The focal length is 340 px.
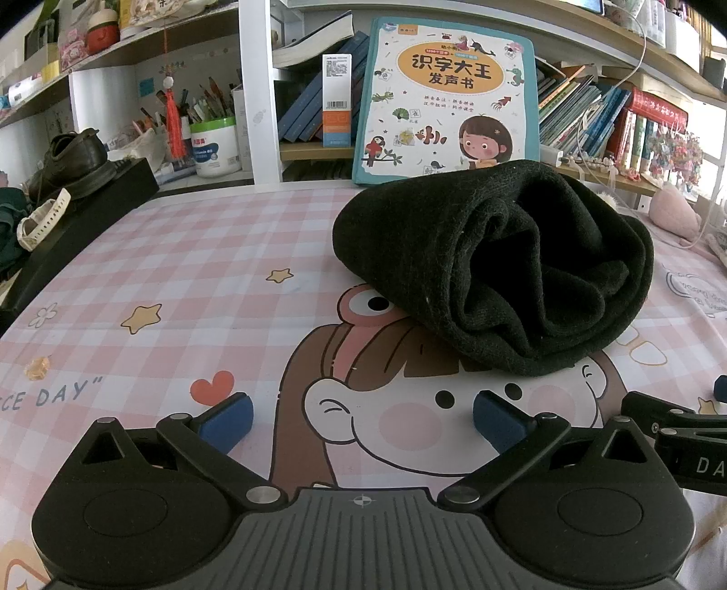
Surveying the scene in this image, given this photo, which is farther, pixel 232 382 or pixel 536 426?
pixel 232 382

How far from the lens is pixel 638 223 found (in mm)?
180

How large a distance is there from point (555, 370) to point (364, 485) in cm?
11.7

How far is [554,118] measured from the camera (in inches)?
17.25

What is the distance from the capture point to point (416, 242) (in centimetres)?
13.9

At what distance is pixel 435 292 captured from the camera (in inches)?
5.04

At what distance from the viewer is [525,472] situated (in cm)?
6.5

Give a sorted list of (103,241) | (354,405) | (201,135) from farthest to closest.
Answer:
(201,135) → (103,241) → (354,405)

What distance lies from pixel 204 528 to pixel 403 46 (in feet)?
1.688

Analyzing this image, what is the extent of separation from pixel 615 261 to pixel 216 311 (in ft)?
0.857

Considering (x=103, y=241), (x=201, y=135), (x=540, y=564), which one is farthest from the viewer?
(x=201, y=135)

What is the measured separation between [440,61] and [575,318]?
39.1cm

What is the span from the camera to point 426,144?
0.375 meters

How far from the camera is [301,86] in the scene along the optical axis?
1.460ft

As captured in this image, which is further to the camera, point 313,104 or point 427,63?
point 313,104

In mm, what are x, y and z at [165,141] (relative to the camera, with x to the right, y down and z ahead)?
(-380, -330, 508)

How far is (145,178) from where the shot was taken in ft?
1.425

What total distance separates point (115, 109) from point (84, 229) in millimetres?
431

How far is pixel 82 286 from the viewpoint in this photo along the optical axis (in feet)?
0.794

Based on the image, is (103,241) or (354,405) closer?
(354,405)

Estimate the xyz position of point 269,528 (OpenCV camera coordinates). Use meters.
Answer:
(-0.017, 0.038, 0.050)

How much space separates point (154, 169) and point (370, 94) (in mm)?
406

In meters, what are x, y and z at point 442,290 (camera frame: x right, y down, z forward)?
(0.029, -0.009, 0.126)
